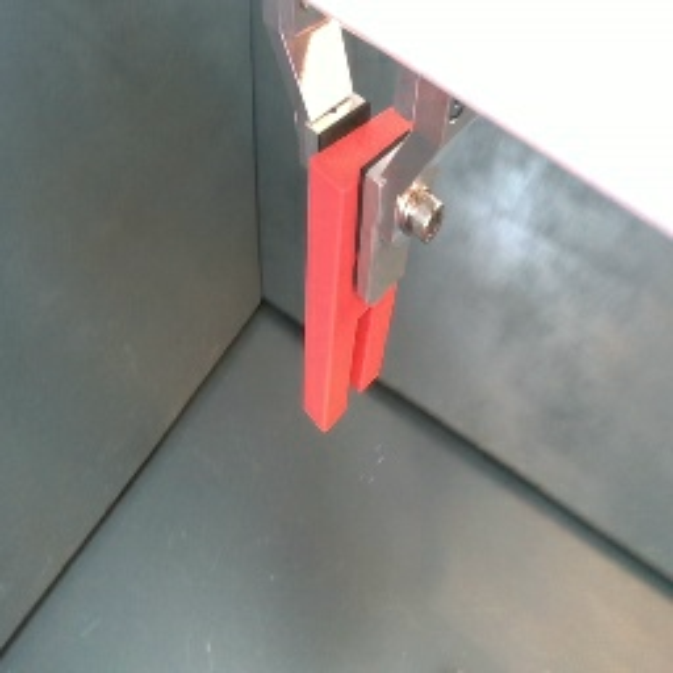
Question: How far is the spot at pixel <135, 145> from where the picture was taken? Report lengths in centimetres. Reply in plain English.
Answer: Looking through the camera, the spot at pixel <135, 145> is about 26.9 centimetres away.

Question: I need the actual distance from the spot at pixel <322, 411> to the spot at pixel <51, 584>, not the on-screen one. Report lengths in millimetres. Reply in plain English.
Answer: The 3D distance between the spot at pixel <322, 411> and the spot at pixel <51, 584> comes to 179 millimetres.

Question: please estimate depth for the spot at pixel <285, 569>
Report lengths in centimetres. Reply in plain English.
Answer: The distance between the lens and the spot at pixel <285, 569> is 25.3 centimetres.

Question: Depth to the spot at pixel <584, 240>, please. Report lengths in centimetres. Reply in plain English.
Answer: The spot at pixel <584, 240> has a depth from the camera of 27.4 centimetres.

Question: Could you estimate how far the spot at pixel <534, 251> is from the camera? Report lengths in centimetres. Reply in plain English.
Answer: The z-distance from the camera to the spot at pixel <534, 251> is 28.3 centimetres.

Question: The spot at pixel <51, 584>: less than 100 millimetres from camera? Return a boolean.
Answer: false

